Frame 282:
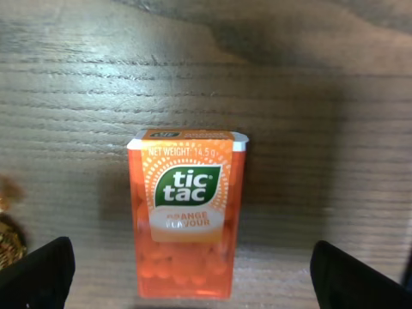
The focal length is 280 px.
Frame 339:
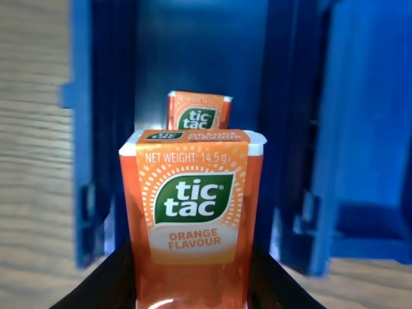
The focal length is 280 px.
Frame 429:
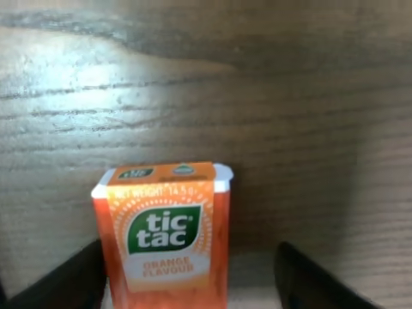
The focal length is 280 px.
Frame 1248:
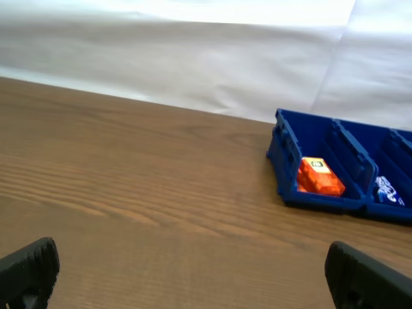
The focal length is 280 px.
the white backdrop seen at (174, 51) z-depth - 55.8 cm
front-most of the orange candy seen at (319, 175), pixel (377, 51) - The orange candy seen at (319, 175)
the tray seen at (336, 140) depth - 44.9 cm
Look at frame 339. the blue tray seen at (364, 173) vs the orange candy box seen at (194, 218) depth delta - 12.1 cm
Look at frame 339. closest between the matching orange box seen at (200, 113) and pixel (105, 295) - Pixel (105, 295)
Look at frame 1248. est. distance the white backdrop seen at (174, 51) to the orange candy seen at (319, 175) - 36.3 cm
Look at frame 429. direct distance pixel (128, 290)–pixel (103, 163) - 3.9 cm
